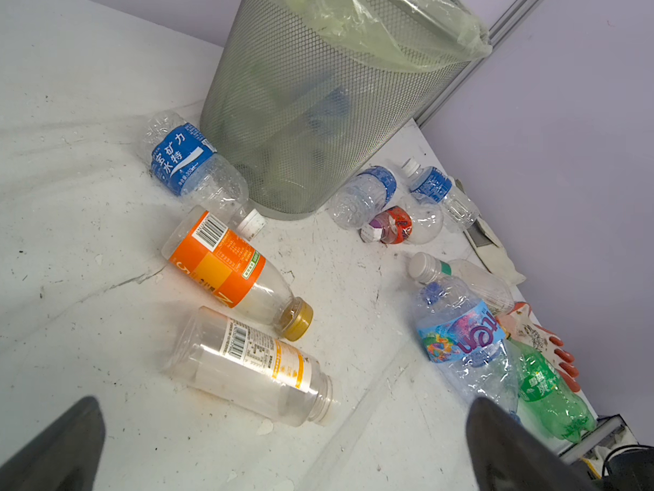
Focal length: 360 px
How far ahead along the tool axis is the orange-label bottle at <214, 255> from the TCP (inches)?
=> 8.7 in
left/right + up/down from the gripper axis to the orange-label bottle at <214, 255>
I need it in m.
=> left by 0.065 m / down by 0.096 m
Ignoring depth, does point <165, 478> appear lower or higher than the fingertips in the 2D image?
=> lower
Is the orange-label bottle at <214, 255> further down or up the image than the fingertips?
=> up
